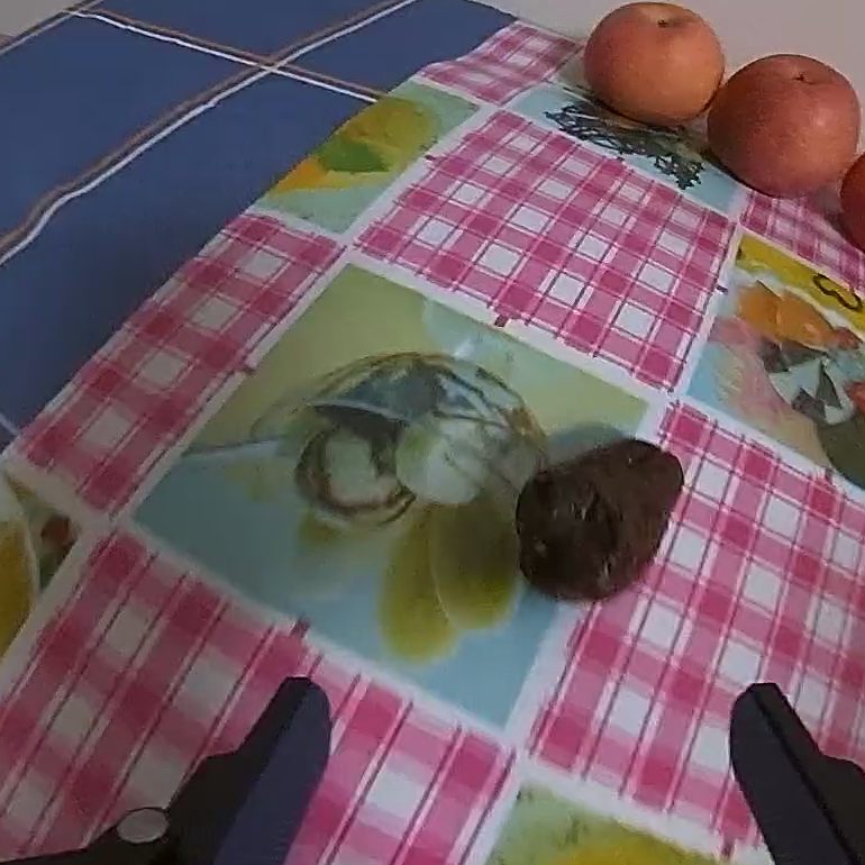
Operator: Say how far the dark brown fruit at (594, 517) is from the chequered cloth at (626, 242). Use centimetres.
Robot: Around 14.4 cm, point to point.
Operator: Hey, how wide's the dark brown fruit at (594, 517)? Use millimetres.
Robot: The dark brown fruit at (594, 517): about 38 mm.
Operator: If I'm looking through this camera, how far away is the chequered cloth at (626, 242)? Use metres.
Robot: It's about 0.258 m away.
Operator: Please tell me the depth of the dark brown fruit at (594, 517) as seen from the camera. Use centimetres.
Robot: About 16.5 cm.
